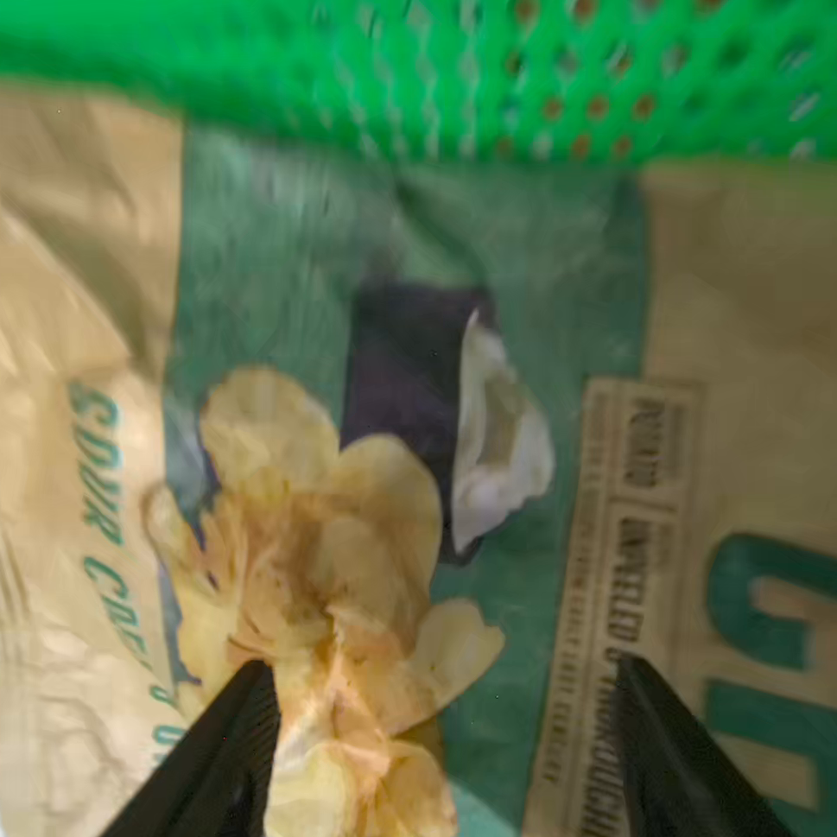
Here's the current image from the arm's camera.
Find the offset of the green basket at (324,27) from the fingertip point, expressed in the gripper frame. In centimeters, please.
left by 2 centimeters, then up by 9 centimeters, then forward by 3 centimeters
